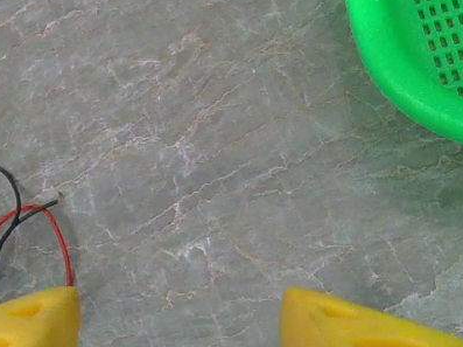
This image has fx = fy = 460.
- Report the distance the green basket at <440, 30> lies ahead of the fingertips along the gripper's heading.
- 212 millimetres
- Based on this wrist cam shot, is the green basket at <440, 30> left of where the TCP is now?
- No
